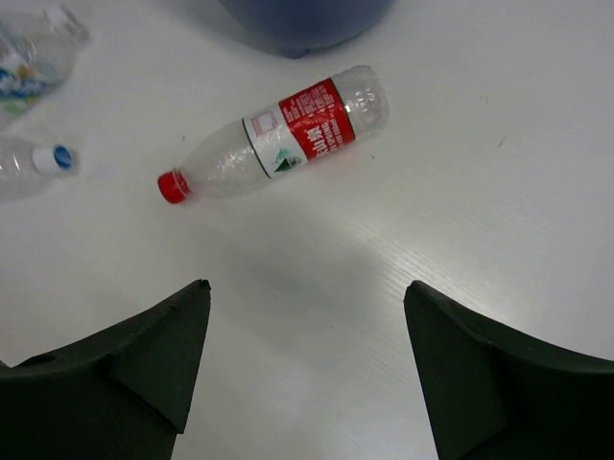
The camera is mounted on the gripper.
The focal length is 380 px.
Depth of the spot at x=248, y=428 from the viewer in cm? About 37.8 centimetres.
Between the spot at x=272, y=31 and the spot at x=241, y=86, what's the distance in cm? About 8.5 centimetres.
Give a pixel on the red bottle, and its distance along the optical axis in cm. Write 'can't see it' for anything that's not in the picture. x=288, y=134, 33.3 centimetres
